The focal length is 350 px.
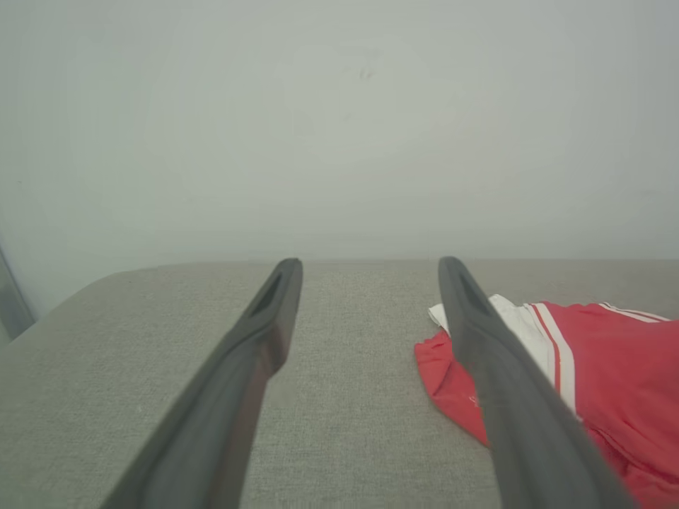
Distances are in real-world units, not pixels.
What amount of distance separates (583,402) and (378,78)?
50.1cm

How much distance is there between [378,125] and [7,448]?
0.549 m

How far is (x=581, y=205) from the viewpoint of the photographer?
596 mm

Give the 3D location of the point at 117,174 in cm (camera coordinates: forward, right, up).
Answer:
(62.2, -37.5, 13.5)

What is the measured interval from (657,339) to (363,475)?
0.232 m

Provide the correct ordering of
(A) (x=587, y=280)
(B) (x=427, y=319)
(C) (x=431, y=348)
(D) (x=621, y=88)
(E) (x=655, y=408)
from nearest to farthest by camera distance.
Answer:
(E) (x=655, y=408) < (C) (x=431, y=348) < (B) (x=427, y=319) < (A) (x=587, y=280) < (D) (x=621, y=88)

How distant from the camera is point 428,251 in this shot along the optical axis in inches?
25.45

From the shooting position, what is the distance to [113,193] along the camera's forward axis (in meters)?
0.637

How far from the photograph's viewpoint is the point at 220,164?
604mm

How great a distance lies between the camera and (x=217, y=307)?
39.6cm

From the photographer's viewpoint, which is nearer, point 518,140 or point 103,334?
point 103,334

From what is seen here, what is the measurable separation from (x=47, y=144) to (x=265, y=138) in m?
0.364

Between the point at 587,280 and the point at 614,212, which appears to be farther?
the point at 614,212

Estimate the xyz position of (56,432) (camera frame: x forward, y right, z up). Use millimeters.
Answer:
(270, -206, -130)

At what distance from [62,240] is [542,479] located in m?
0.834

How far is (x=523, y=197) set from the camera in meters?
0.596

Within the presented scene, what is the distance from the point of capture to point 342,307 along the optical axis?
0.382m

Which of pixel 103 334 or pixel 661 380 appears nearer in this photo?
pixel 661 380

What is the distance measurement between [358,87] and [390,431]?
1.598 feet

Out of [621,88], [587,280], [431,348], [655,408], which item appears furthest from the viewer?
[621,88]

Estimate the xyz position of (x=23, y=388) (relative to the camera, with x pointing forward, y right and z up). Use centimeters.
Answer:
(31.5, -26.8, -11.4)

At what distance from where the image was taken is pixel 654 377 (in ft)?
0.693

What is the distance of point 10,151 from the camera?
0.616m
